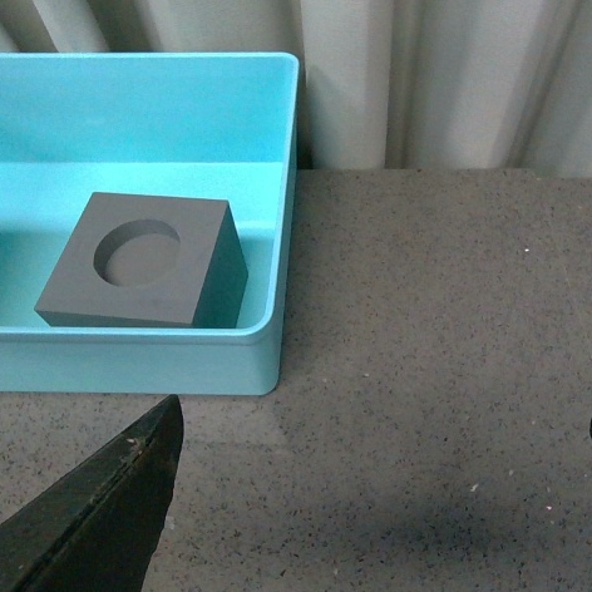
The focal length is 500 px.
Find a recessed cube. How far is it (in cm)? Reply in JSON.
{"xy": [147, 260], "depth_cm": 30.0}
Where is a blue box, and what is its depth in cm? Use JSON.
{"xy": [38, 133], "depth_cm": 42.3}
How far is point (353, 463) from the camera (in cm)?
30.2
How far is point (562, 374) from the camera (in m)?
0.33
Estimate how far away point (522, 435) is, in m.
0.31
